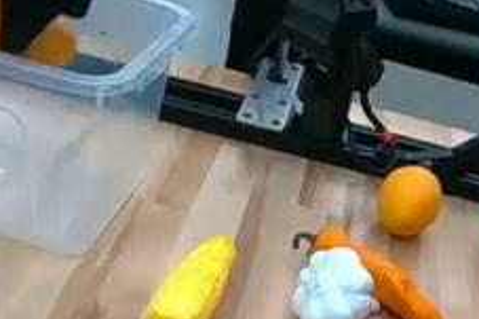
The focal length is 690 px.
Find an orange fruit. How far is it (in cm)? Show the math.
Position in the image: (408, 193)
Edge pixels: (409, 165), (409, 235)
Span in pixels = 235 - 165 = 70 px
True span ≈ 6.3 cm
Depth = focal length · true span / span in pixels = 690 · 6.3 / 70 = 62.1 cm
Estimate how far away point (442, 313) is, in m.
0.543
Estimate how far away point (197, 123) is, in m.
0.708
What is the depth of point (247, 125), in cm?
69.9
